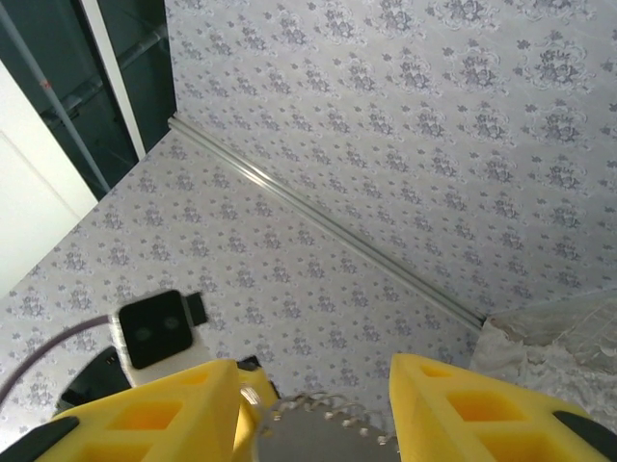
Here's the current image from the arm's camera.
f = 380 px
Input: Determine whether the spot at (27, 354) is positioned at a distance of less than 70 inches from the camera.
[A] Yes
[B] No
Output: A
Input: Estimate the camera's range to the spot at (71, 361).
[A] 60 inches
[B] 29 inches
Output: B
Input: Which is farther from the spot the photo was taken from, the spot at (496, 67) or the spot at (509, 248)?
[A] the spot at (496, 67)
[B] the spot at (509, 248)
Output: B
Input: How far is the spot at (197, 352) from where the picture was taken?
[A] 7 inches
[B] 10 inches
[C] 14 inches
[D] 21 inches
Output: B
Input: For this photo, is the spot at (416, 331) or the spot at (597, 61) closer to the camera?
[A] the spot at (416, 331)
[B] the spot at (597, 61)
Output: B
